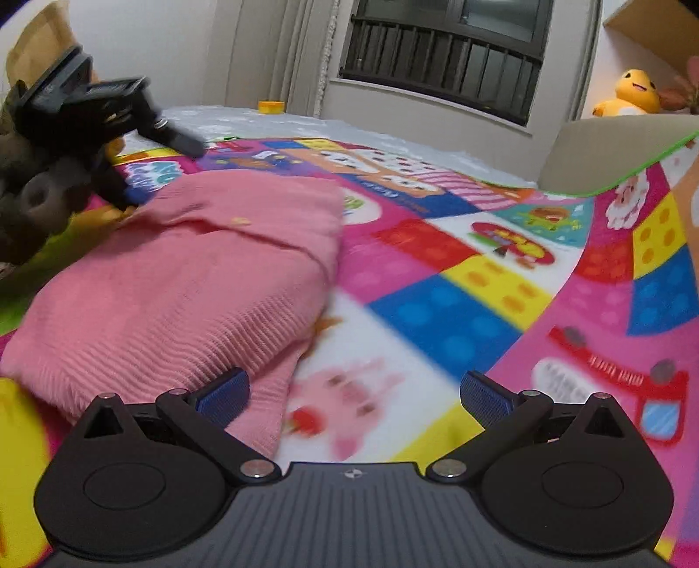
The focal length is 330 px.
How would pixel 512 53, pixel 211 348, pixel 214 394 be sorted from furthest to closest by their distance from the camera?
pixel 512 53 > pixel 211 348 > pixel 214 394

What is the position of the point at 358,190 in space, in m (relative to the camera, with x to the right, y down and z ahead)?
(0.008, -0.156, 0.457)

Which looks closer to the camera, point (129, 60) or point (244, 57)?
point (129, 60)

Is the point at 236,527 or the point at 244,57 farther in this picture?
the point at 244,57

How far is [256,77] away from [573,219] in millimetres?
2311

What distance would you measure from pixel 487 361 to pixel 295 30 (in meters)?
2.566

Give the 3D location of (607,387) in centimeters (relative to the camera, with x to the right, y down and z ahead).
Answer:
(20.7, 7.3, 19.8)

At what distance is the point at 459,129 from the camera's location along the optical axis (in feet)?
6.108

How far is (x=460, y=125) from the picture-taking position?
1846 millimetres

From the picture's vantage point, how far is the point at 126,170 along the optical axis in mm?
392

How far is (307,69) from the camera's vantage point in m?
1.918

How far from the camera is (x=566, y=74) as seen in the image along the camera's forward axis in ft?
4.351

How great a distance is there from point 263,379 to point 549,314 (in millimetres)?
265

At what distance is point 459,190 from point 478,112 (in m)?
1.646

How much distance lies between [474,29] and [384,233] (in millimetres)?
2203

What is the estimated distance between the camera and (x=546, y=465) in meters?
0.051

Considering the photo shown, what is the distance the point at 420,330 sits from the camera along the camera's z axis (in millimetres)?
222

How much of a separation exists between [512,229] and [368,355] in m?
0.398

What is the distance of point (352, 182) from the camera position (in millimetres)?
489

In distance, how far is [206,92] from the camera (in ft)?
5.295

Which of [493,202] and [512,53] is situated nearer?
[493,202]

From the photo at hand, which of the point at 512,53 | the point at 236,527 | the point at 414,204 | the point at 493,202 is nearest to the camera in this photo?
the point at 236,527

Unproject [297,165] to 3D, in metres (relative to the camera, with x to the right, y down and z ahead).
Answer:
(-0.097, -0.225, 0.521)
